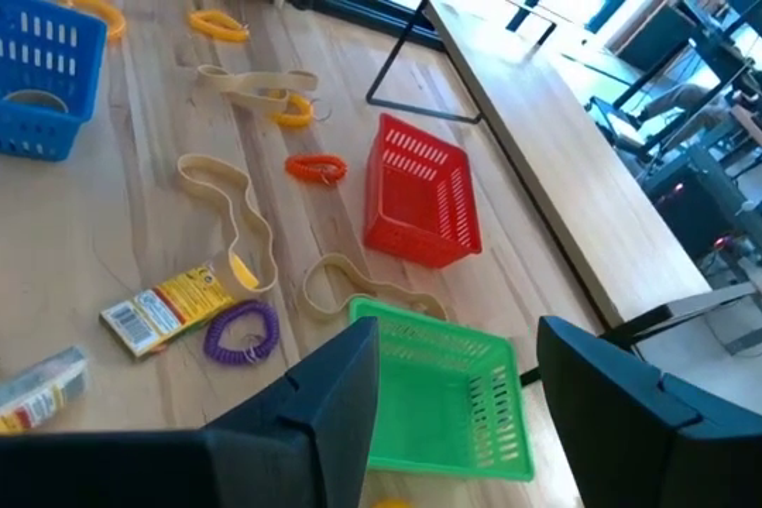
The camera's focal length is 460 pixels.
1. As pictured, is the blue plastic basket at [34, 43] to the left or the right of the gripper fingers?
left
2. Work out the camera-relative left/right, up/down and forward/back move that takes the blue plastic basket at [34, 43] to the spot where the yellow crayon pack at [178, 305] is. Give it in millimeters. Count right and up and forward as positive.
+129, -193, -37
3. If the robot picked up the blue plastic basket at [34, 43], would it need to carry it left or right to reach the green basket at [450, 431]?
right
4. quick one: in the image, would the green basket at [450, 431] go down or up to get to the yellow crayon pack?
up
